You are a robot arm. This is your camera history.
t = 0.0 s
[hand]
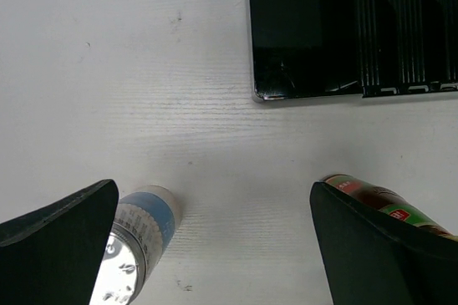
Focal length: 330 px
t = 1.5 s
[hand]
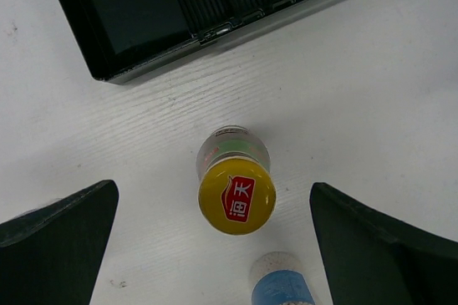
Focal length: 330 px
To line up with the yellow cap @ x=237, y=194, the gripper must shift right.
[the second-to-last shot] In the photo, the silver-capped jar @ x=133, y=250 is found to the left of the gripper.
